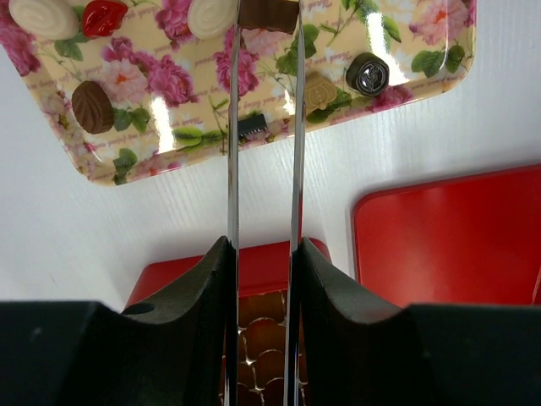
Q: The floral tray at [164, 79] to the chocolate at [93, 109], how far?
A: 53 millimeters
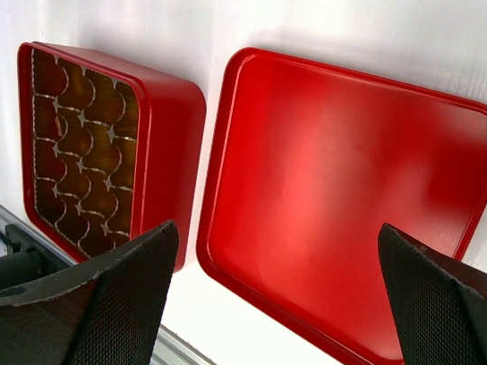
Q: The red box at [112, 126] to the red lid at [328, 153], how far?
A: 172 millimeters
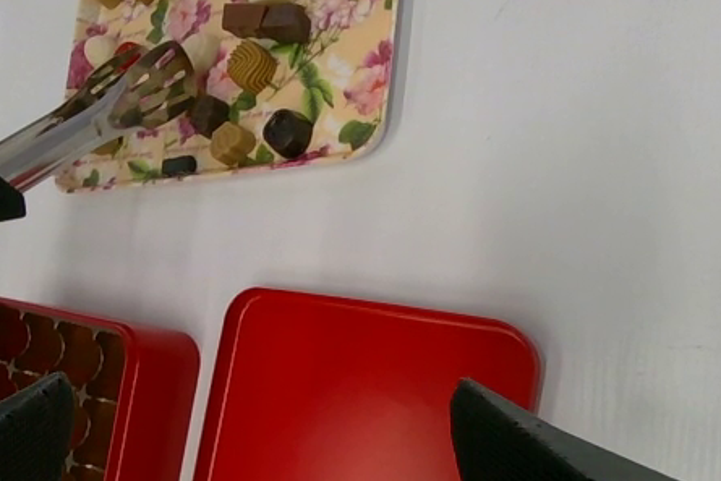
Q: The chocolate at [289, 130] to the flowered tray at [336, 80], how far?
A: 40 millimeters
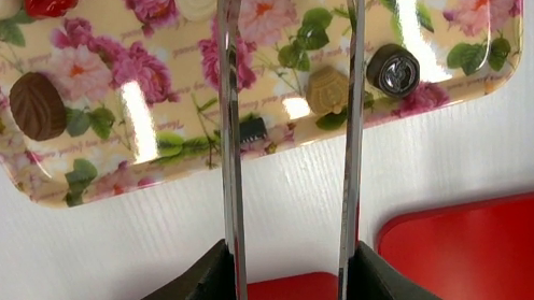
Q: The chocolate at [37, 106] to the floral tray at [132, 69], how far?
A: 53 millimeters
